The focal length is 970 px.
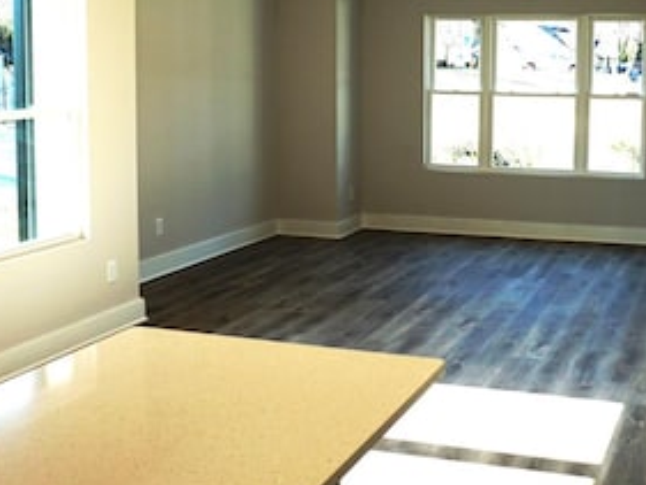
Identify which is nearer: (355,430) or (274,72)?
(355,430)

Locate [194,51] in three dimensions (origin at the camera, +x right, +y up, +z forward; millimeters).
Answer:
(-946, 1421, 7285)

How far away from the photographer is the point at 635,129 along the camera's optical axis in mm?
8115

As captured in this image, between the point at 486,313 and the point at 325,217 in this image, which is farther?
the point at 325,217

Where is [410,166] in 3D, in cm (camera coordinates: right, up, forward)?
(81, 70, 892)

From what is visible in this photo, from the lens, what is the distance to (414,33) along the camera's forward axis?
868 centimetres

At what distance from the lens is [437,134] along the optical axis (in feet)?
29.0

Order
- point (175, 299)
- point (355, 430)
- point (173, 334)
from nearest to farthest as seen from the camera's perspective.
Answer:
point (355, 430), point (173, 334), point (175, 299)

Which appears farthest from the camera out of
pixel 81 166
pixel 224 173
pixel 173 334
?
pixel 224 173

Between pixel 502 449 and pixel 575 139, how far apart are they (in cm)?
494

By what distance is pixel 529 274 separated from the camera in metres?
7.15

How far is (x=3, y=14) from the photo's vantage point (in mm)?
5028

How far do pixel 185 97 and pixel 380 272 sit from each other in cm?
193

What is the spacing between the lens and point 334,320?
6005mm

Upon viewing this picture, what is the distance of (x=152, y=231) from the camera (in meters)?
7.05

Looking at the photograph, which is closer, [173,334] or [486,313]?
[173,334]

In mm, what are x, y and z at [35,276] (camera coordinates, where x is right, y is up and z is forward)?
(-1431, -162, 5155)

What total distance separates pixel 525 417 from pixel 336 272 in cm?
313

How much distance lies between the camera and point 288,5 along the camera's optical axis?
8434mm

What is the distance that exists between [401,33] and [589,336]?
13.5ft

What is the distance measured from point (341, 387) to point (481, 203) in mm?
6788

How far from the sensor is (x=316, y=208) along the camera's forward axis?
341 inches

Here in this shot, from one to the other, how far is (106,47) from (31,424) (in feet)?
12.6
